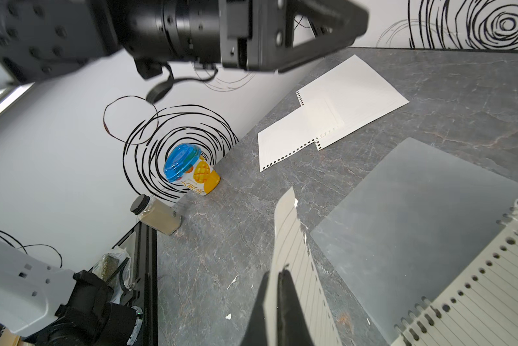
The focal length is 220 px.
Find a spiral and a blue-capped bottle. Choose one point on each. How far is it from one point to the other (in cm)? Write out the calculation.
Spiral: pixel (193, 124), depth ≈ 62.3 cm
Blue-capped bottle: pixel (189, 171), depth ≈ 48.9 cm
Gap across the image ≈ 12.5 cm
Depth gap = 62.3 − 48.9 = 13.4 cm
Straight-line distance = √(gap across the image² + depth gap²) = √(12.5² + 13.4²) = 18.3 cm
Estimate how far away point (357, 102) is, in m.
0.450
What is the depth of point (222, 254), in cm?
40.0
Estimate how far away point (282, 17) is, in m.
0.147
